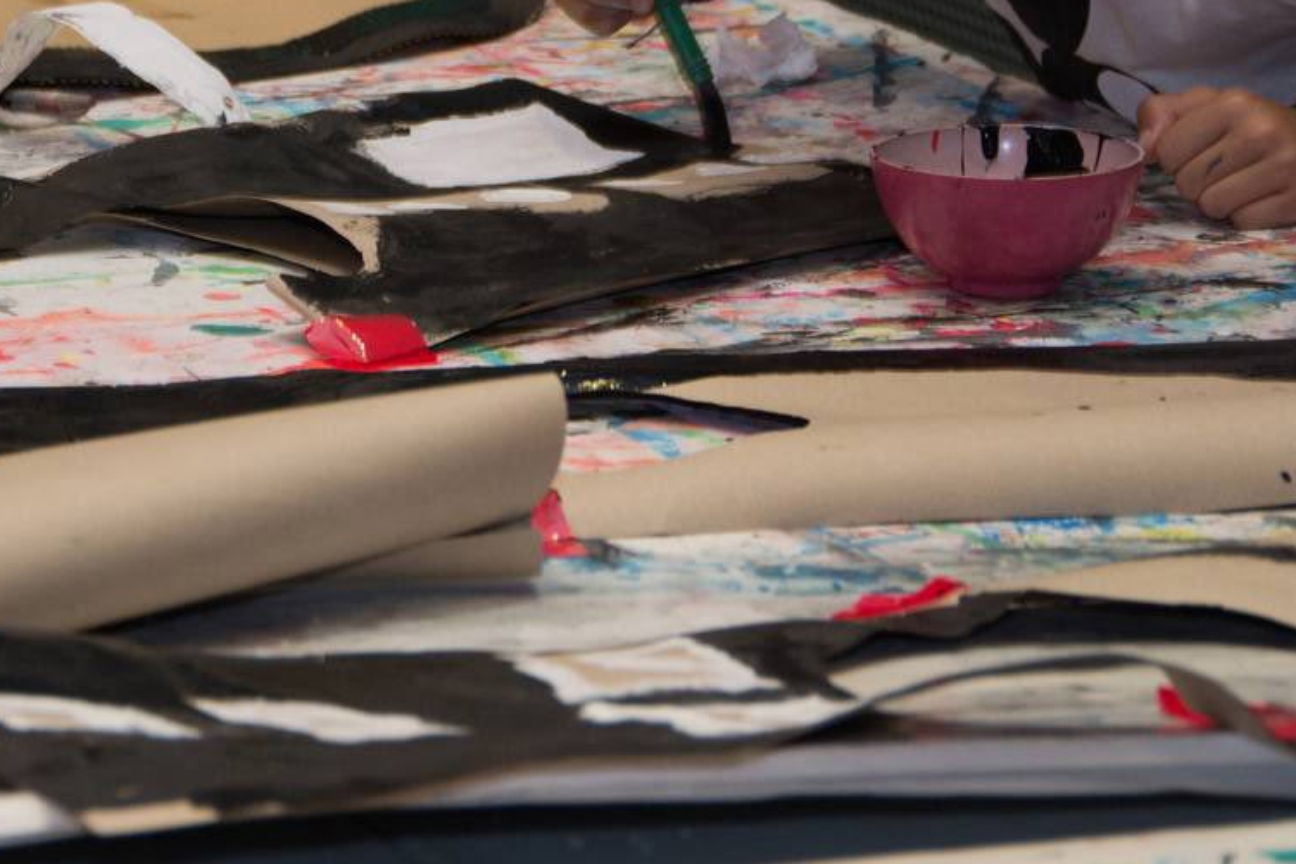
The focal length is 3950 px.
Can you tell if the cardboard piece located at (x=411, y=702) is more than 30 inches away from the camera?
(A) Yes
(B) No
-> (A) Yes
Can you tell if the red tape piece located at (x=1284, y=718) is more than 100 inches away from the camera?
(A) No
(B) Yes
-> (A) No
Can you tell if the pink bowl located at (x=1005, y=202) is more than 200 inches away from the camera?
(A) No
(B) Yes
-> (A) No
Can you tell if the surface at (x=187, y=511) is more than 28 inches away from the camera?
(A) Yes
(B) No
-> (A) Yes
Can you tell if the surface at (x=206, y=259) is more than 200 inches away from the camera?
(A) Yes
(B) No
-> (B) No
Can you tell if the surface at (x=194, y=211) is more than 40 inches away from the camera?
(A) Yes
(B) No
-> (A) Yes
